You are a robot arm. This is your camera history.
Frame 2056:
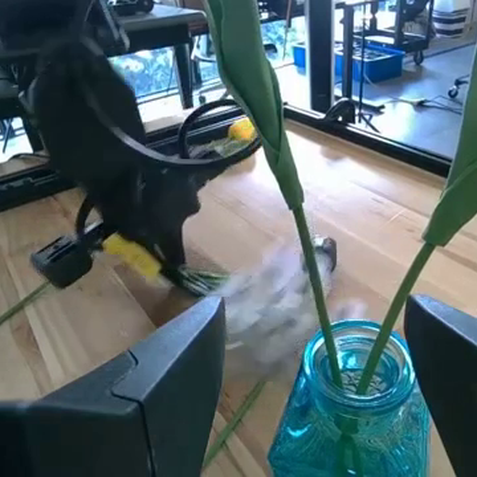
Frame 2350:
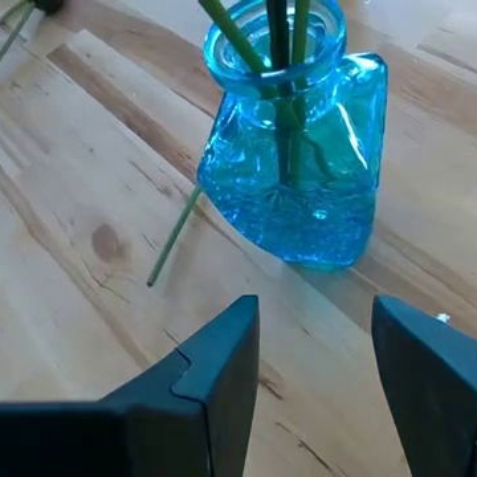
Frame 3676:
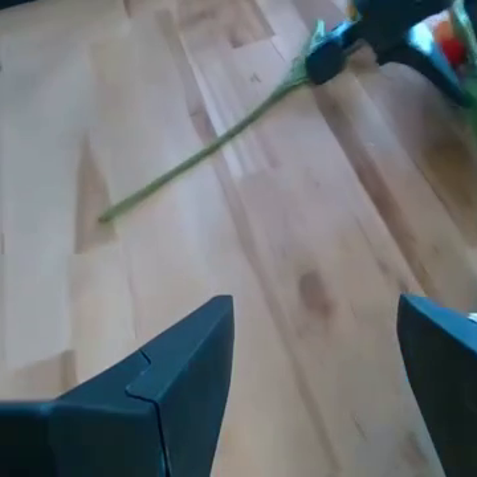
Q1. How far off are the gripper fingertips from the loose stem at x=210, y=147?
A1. The fingertips are 10.5 inches from the loose stem at x=210, y=147.

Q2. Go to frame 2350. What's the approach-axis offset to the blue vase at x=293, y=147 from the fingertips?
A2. Around 2.3 inches to go.

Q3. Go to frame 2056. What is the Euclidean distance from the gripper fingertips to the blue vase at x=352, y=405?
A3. Roughly 2.8 inches.

